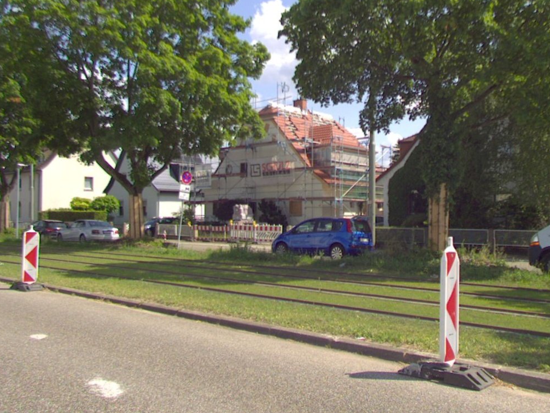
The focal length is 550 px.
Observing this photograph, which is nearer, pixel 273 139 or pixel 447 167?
pixel 447 167

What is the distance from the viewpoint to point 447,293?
11.1m

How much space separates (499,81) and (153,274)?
1146cm

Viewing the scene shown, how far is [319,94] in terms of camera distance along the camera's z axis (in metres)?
18.4

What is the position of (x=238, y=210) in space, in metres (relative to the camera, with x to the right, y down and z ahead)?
(-2.35, 0.24, 37.01)

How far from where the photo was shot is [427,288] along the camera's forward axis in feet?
38.9

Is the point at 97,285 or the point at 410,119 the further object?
the point at 410,119

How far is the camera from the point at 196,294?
435 inches

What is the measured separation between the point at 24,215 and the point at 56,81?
44.7 m

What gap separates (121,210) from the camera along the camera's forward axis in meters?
55.8

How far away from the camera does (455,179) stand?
53.5 feet

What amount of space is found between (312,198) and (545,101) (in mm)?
24544

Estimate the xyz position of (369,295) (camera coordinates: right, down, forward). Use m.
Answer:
(1.91, 1.72, 10.96)

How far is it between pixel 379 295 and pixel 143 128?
16859 mm

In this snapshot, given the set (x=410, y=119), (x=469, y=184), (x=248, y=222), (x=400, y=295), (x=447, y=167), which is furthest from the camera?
(x=248, y=222)

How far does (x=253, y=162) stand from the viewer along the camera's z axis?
133ft

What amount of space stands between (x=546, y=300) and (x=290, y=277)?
6264mm

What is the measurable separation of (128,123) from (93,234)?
876 cm

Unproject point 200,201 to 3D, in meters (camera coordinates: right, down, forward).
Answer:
(-7.17, -0.50, 54.19)

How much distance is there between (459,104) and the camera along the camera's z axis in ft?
64.2

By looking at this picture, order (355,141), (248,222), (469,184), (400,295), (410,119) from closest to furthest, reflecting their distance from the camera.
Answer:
(400,295), (410,119), (469,184), (248,222), (355,141)

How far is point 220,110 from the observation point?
85.7ft

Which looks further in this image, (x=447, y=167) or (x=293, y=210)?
(x=293, y=210)
